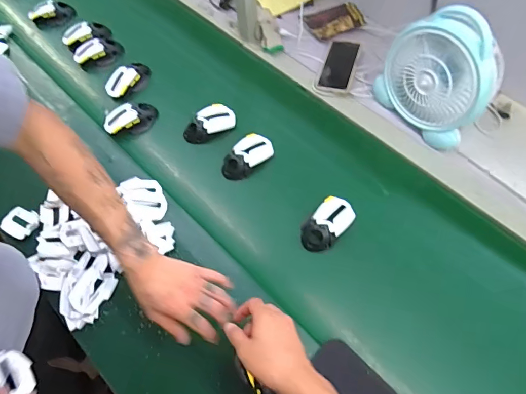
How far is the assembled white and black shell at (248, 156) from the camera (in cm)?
81.3
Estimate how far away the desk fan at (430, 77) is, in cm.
75.0
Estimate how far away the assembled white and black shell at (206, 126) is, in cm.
85.6
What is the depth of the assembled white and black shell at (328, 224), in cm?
73.4
